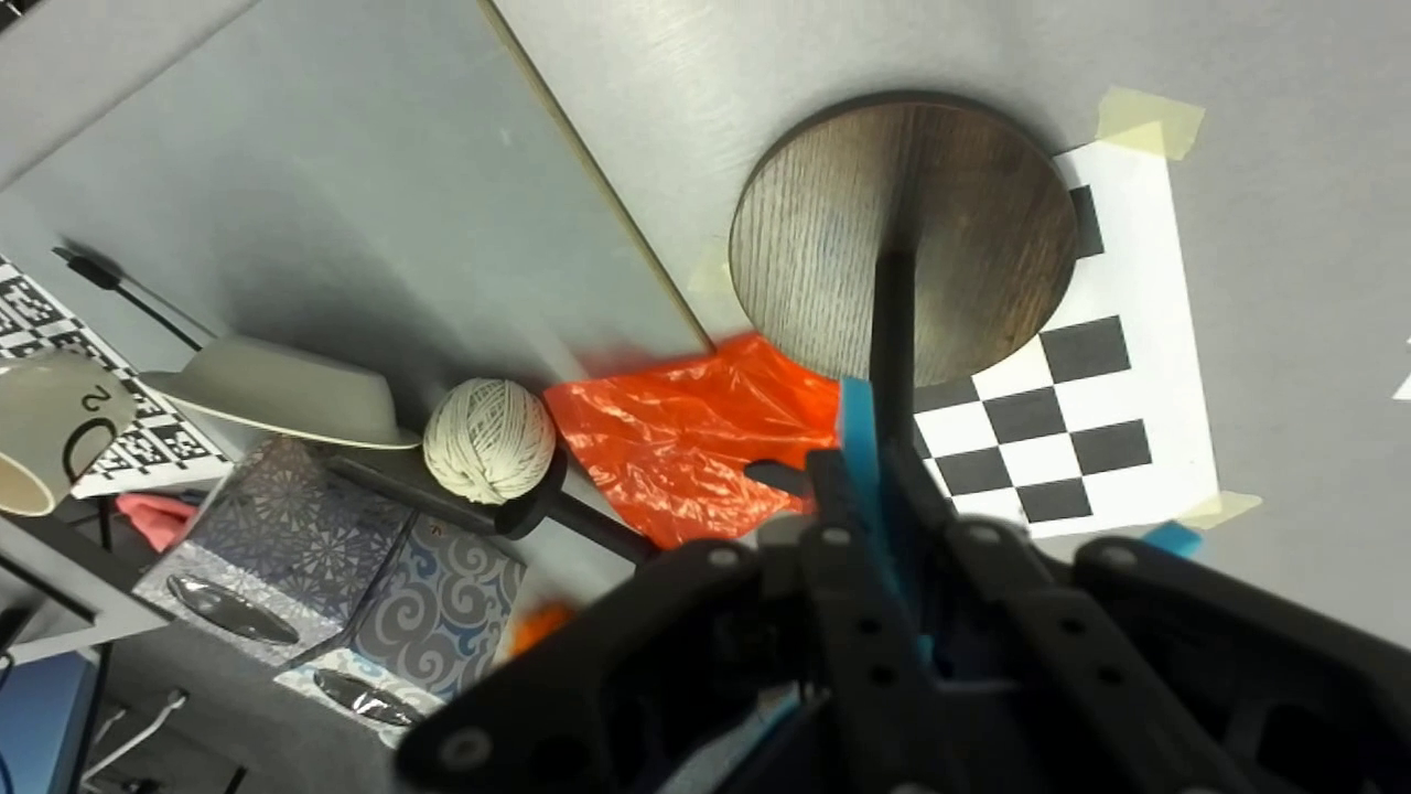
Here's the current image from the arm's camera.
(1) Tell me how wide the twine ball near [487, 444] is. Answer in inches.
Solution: 3.0 inches
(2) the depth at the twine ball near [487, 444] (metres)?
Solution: 0.486 metres
